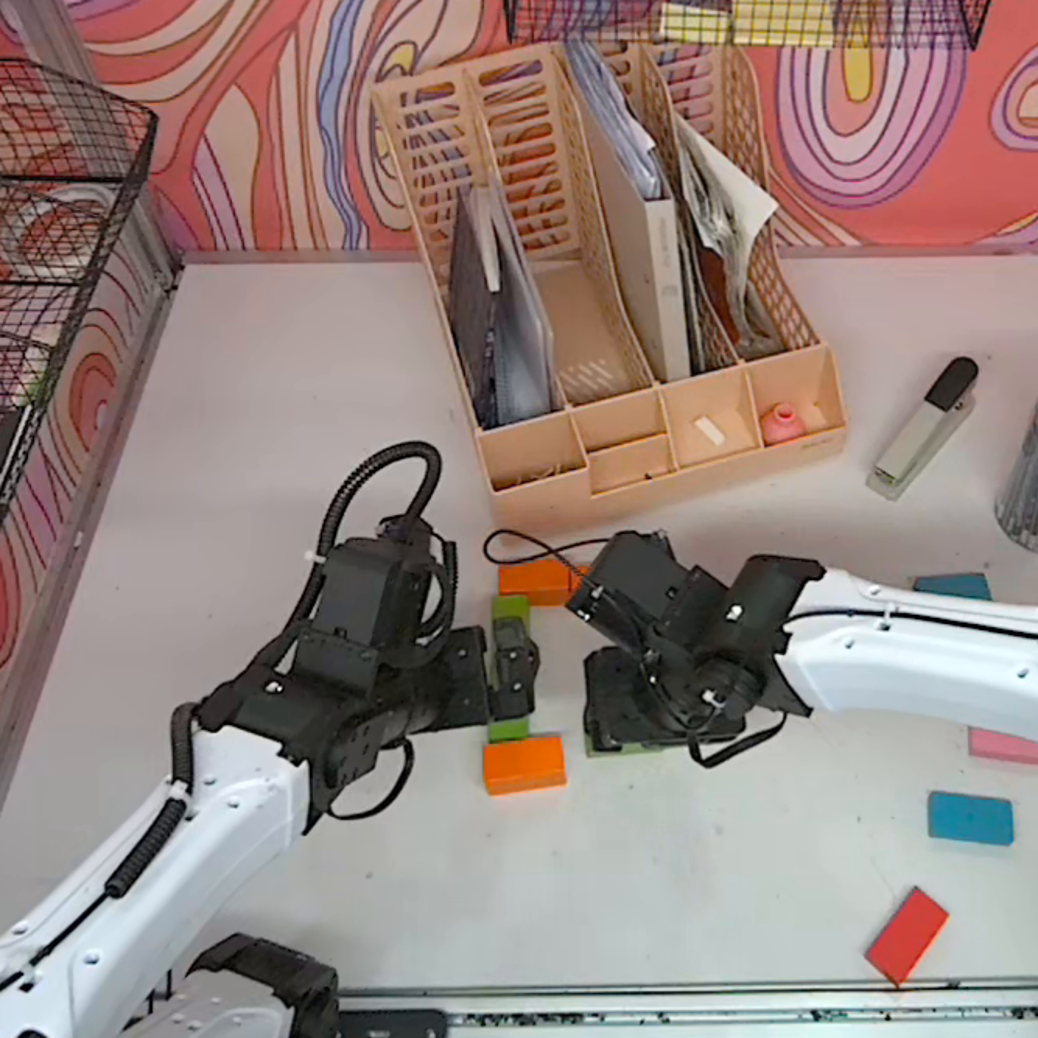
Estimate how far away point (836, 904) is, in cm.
81.5
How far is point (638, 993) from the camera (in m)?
0.806
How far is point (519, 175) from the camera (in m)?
1.088
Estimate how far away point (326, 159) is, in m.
1.170
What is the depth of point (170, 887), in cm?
49.4
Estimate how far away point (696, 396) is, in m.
1.011
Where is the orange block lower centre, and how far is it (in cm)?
(529, 766), 87.8 cm
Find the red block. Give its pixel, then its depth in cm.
(912, 926), 80.8 cm
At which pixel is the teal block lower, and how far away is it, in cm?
(985, 822), 85.1 cm
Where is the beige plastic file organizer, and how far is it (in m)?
(627, 307), 1.058 m
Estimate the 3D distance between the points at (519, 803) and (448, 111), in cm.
58.9
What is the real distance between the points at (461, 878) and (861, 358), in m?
0.608
